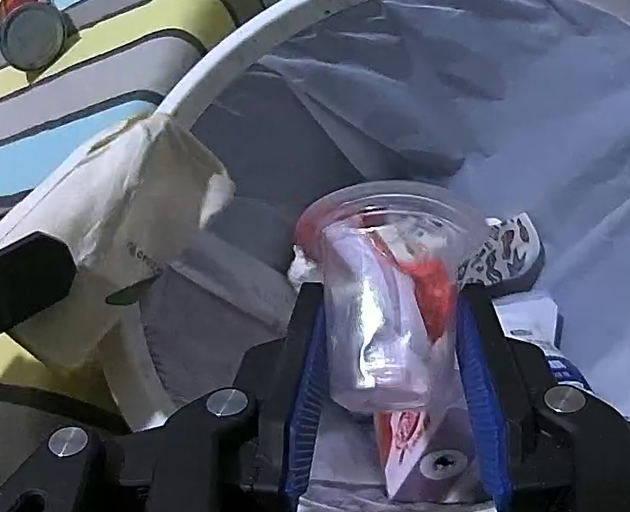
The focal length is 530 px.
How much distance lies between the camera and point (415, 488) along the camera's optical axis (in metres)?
0.169

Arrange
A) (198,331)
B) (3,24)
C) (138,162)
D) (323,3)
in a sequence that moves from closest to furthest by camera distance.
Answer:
(138,162) < (198,331) < (323,3) < (3,24)

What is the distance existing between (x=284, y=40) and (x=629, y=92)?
15.8cm

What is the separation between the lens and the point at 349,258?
0.365ft

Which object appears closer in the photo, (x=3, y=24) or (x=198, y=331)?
(x=198, y=331)

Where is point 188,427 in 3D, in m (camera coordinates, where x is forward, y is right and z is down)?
(0.079, -0.020, 0.027)

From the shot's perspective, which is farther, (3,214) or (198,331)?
(3,214)

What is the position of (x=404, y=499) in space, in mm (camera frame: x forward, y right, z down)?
(171, 28, 86)

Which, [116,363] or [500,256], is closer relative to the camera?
[116,363]

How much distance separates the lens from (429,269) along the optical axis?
0.357 ft

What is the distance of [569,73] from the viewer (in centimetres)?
20.6

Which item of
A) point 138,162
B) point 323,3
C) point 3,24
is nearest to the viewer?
point 138,162

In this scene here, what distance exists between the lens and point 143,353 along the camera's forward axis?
169mm

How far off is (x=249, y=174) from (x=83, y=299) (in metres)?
0.132

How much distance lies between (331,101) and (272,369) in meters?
0.197

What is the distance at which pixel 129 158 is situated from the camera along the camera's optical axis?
147mm

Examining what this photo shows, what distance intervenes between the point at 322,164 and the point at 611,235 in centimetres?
15.5

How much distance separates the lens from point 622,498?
0.056 m

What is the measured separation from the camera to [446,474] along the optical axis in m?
0.166

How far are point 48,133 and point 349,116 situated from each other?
173 millimetres

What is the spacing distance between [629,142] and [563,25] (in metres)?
0.060

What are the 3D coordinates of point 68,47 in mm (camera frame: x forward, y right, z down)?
(329, -180, -139)

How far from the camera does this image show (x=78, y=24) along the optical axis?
346 millimetres
